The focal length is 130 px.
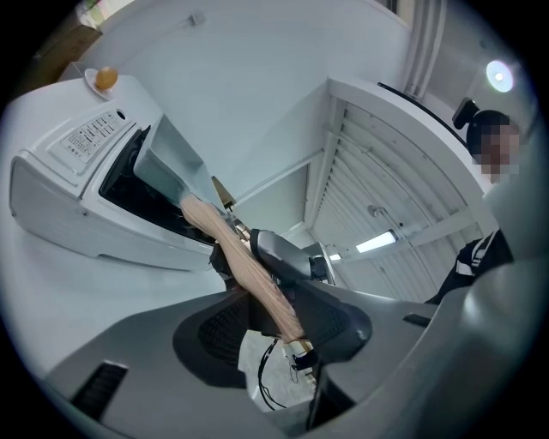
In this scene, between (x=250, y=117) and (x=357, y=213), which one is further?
(x=357, y=213)

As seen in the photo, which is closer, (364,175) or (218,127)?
(218,127)

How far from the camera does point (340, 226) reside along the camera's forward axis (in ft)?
11.43

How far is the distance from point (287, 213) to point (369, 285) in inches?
142.01

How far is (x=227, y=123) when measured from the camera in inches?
38.63

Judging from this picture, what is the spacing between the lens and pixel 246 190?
73.65 inches

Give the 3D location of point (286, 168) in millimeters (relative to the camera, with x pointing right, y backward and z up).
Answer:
(194, -1950, 798)

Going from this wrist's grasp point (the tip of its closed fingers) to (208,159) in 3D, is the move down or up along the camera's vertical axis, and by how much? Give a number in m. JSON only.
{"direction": "up", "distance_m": 0.666}

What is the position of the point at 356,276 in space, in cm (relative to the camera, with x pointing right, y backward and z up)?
(288.8, -390.4, -203.7)

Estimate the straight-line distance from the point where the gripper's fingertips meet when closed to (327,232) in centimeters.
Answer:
495.5

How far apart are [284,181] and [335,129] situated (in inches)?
51.32

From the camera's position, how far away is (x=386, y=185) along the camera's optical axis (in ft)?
4.87

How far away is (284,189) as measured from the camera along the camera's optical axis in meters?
2.75

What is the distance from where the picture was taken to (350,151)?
1.75 m

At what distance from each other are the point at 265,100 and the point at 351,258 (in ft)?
12.84

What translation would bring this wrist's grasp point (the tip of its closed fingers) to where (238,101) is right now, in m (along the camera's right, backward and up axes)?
(-0.316, -0.758, 1.071)

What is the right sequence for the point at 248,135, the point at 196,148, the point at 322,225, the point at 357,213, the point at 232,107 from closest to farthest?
the point at 232,107
the point at 196,148
the point at 248,135
the point at 357,213
the point at 322,225

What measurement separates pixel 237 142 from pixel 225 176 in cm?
42.9

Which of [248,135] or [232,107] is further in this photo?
[248,135]

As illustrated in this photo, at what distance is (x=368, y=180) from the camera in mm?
1755

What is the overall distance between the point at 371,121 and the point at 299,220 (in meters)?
4.04

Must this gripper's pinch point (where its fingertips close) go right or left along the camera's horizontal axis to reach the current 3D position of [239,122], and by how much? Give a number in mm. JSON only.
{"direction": "left", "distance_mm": 337}

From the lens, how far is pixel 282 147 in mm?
1554

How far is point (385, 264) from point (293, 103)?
341.4 centimetres

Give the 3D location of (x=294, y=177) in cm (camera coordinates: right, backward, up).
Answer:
(41.4, -257.9, 86.9)

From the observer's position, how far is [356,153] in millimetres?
1676

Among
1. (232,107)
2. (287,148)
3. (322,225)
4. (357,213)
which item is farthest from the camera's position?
(322,225)
